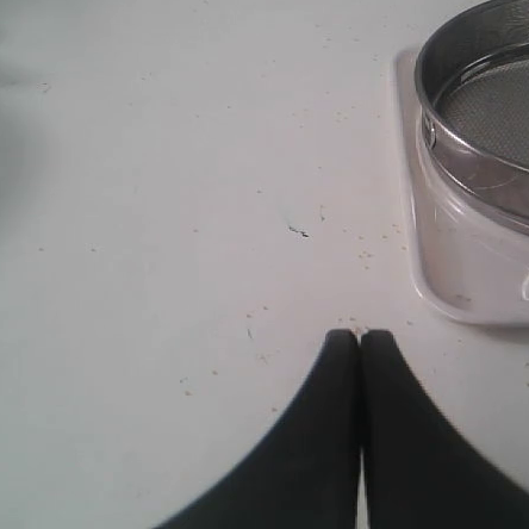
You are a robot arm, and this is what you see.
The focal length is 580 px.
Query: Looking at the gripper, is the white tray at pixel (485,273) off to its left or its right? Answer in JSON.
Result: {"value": "right"}
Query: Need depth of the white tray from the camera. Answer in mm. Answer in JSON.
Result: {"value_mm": 299}
